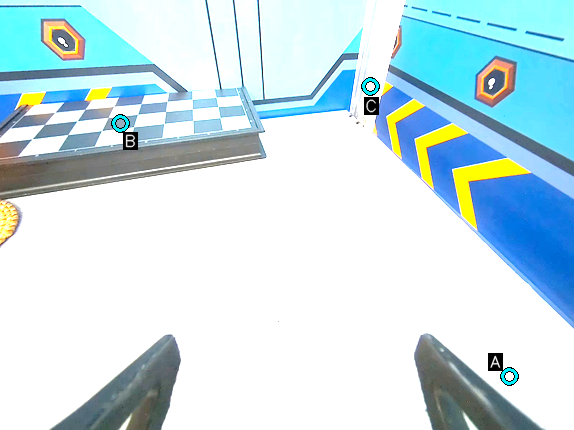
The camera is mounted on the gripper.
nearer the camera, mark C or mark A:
mark A
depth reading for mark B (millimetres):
320
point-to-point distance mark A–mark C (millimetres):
428
